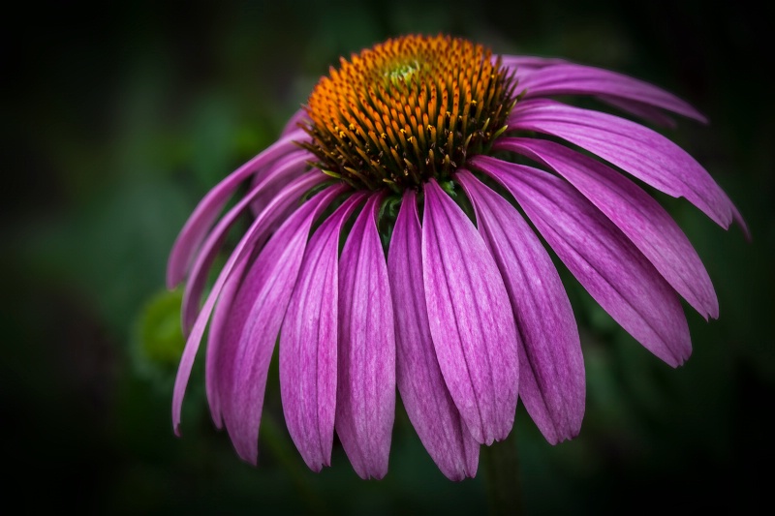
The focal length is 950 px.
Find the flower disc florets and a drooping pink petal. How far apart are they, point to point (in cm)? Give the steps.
Flower disc florets: at (408, 111), depth: about 15.0 cm
Drooping pink petal: at (422, 355), depth: about 12.8 cm
Difference across the image: about 3.6 cm
Depth difference = 15.0 - 12.8 = 2.2 cm
Straight-line distance = sqrt(difference across the image^2 + depth difference^2) = sqrt(3.6^2 + 2.2^2) = 4.2 cm
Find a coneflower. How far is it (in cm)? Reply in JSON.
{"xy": [439, 253], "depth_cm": 13.0}
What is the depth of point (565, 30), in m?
0.206
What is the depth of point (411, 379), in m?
0.127
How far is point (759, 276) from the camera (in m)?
0.167
